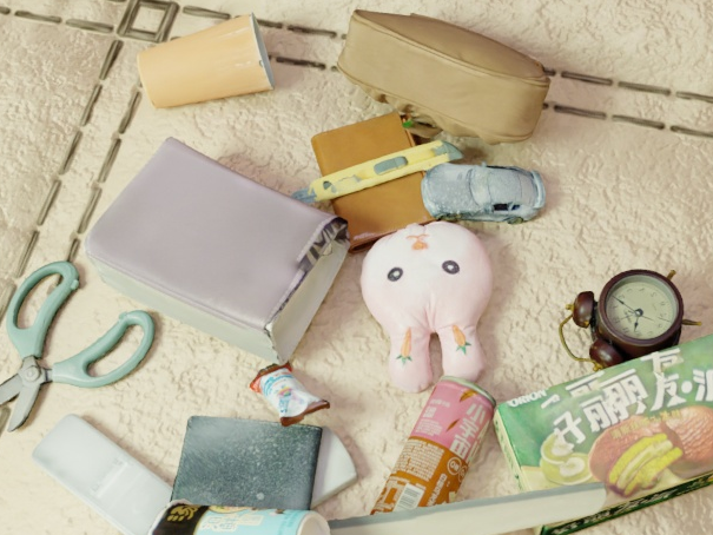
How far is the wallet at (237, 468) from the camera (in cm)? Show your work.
Edge pixels: (179, 459), (315, 472)
Physical size ≈ 11.6 cm
Size in pixels = √((315 - 179)² + (472 - 459)²) = 137 px
Focal length ≈ 1080 px
Depth = focal length · physical size / size in pixels = 1080 · 11.6 / 137 = 91.4 cm
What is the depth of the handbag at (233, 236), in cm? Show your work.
Edge pixels: (113, 200), (322, 300)
Physical size ≈ 21.0 cm
Size in pixels = √((322 - 113)² + (300 - 200)²) = 232 px
Depth = focal length · physical size / size in pixels = 1080 · 21.0 / 232 = 97.8 cm
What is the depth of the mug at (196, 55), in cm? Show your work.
Edge pixels: (139, 77), (266, 51)
Physical size ≈ 13.1 cm
Size in pixels = √((266 - 139)² + (77 - 51)²) = 130 px
Depth = focal length · physical size / size in pixels = 1080 · 13.1 / 130 = 108.8 cm
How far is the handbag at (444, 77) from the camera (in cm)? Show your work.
Edge pixels: (345, 40), (541, 112)
Physical size ≈ 20.3 cm
Size in pixels = √((541 - 345)² + (112 - 40)²) = 209 px
Depth = focal length · physical size / size in pixels = 1080 · 20.3 / 209 = 104.9 cm
